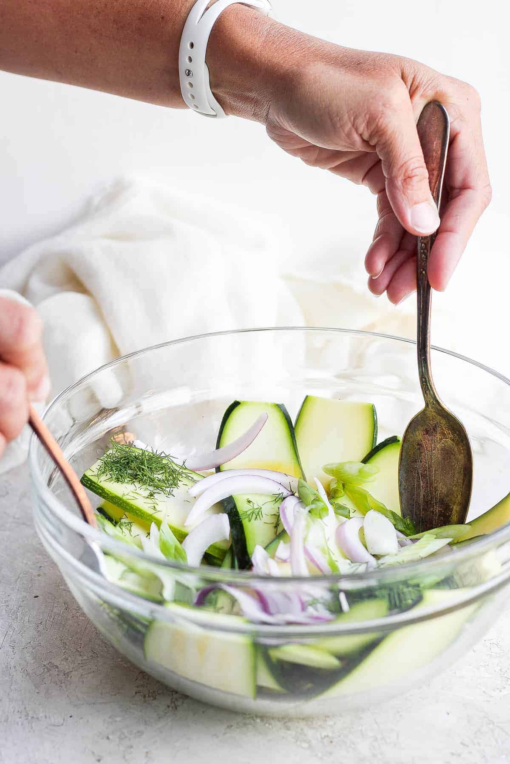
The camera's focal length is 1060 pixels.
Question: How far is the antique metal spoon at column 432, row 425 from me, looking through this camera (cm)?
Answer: 49.8 cm

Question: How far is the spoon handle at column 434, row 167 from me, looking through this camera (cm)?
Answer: 49.8 cm

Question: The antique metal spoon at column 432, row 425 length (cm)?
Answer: 19.9 cm

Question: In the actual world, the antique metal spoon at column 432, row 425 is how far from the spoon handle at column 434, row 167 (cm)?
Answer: 12.2 cm

